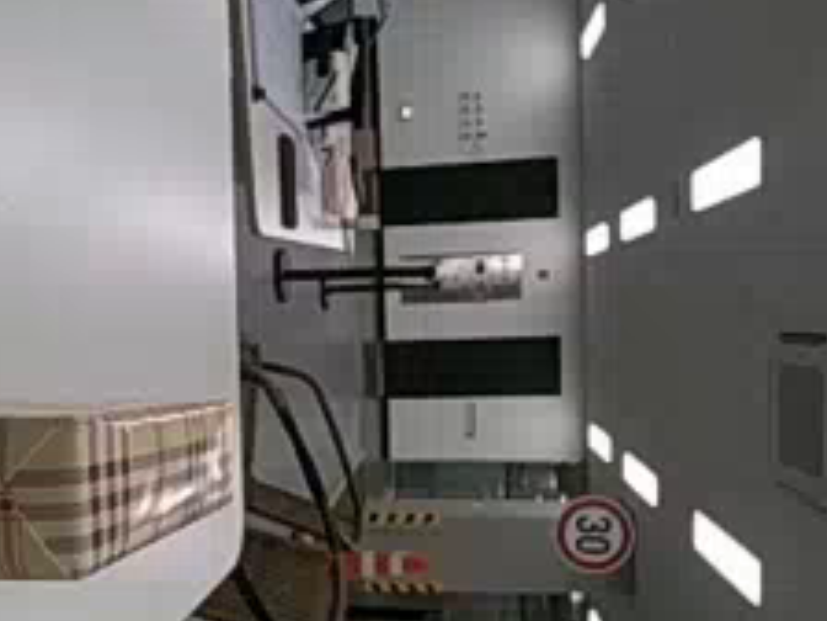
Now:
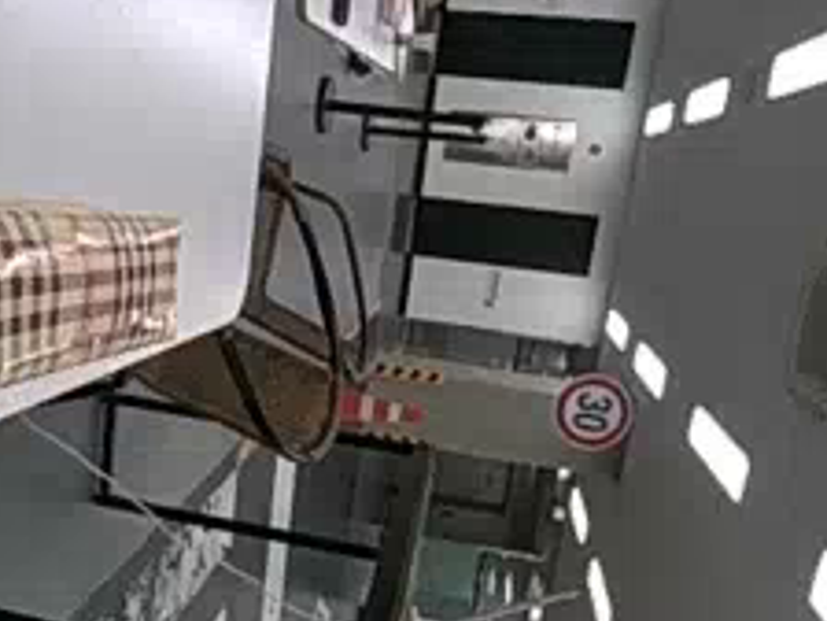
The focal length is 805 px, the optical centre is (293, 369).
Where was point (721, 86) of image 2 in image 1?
[648, 205]
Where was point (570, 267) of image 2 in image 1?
[542, 389]
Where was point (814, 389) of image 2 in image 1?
[805, 481]
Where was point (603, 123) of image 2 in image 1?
[546, 249]
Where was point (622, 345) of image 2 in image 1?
[607, 457]
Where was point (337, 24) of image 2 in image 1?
[288, 228]
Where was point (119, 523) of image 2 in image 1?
out of view
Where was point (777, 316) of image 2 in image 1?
[751, 412]
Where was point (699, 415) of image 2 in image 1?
[699, 520]
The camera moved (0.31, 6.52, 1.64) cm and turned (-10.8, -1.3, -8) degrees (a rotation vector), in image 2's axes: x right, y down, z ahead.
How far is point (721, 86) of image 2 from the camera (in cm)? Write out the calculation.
Match in image 1: (648, 205)
Lens distortion: small
Without the rotation = (648, 205) rotated by (10.8, 1.3, 8) degrees = (721, 94)
Shift in y = 94 − 86 = 8 px, too small to triangulate
Estimated depth ≈ 648.2 cm
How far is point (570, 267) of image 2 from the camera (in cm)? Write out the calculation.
Match in image 1: (542, 389)
Lens distortion: small
Without the rotation = (542, 389) rotated by (10.8, 1.3, 8) degrees = (570, 273)
Shift in y = 273 − 267 = 6 px, too small to triangulate
Estimated depth ≈ 994.5 cm
